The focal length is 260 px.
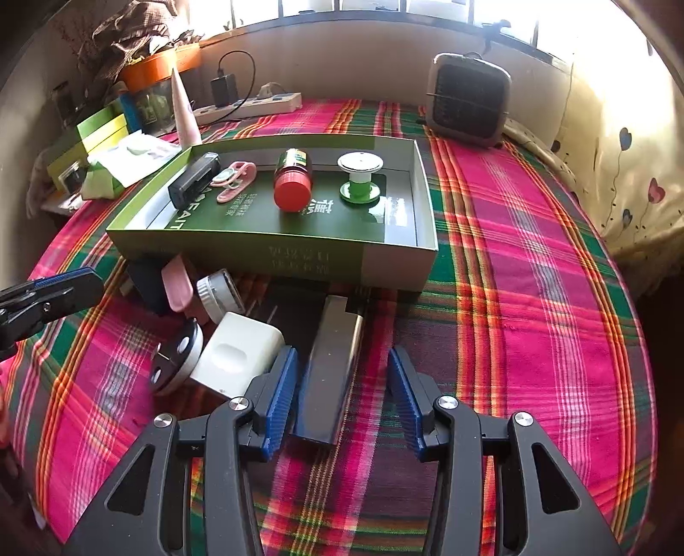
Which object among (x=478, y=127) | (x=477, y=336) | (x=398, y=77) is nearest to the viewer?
(x=477, y=336)

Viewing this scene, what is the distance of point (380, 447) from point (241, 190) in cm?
22.6

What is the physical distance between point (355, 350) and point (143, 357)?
0.13 m

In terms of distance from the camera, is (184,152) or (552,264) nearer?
(552,264)

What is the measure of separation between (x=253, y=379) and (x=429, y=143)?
33.7 centimetres

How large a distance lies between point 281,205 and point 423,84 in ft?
1.54

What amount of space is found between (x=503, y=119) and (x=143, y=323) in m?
0.45

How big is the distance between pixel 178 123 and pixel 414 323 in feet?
1.24

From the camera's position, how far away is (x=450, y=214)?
0.20m

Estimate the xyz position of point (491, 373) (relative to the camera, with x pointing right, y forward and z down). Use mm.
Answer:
(81, 118, 46)

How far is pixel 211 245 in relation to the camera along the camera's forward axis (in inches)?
5.55

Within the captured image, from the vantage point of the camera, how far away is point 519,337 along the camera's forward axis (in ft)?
0.42

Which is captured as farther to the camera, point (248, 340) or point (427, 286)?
point (427, 286)

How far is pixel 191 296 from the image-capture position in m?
0.12

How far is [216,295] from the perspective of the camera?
121mm

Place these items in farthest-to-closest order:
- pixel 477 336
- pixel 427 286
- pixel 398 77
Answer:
pixel 398 77 → pixel 427 286 → pixel 477 336

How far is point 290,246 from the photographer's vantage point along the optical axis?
5.26 inches

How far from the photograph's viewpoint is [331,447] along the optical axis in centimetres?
10.1

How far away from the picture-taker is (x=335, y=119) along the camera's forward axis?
0.35 meters

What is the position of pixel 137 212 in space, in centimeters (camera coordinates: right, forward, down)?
(-18.1, 17.6, -6.7)

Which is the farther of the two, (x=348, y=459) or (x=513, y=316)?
(x=513, y=316)

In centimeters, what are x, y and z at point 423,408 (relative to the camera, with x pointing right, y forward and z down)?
(2.6, 7.4, 3.9)

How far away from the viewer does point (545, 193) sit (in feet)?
0.77
